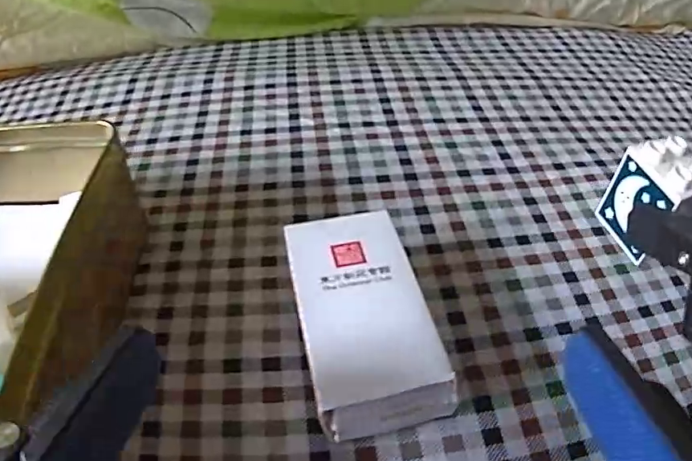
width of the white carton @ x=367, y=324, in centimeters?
Roughly 4 centimeters
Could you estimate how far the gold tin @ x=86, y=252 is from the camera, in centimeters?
Roughly 14 centimeters
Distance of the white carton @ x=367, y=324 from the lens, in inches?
Roughly 6 inches
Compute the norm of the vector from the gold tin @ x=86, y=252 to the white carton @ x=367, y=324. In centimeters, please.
Roughly 10 centimeters
